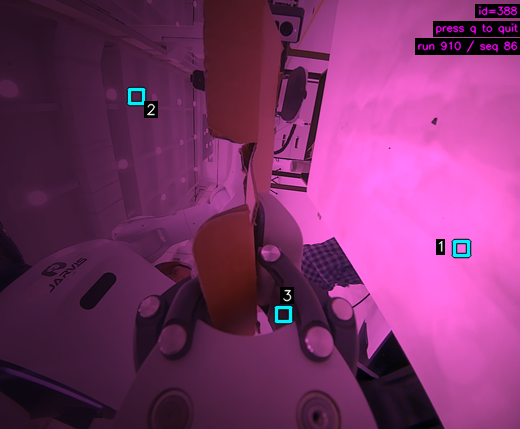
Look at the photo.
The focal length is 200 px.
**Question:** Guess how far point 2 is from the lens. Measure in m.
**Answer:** 4.44 meters

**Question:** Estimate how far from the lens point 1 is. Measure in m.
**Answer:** 0.17 meters

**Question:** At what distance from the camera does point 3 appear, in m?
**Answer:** 0.08 meters

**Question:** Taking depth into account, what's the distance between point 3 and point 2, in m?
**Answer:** 5.77 meters

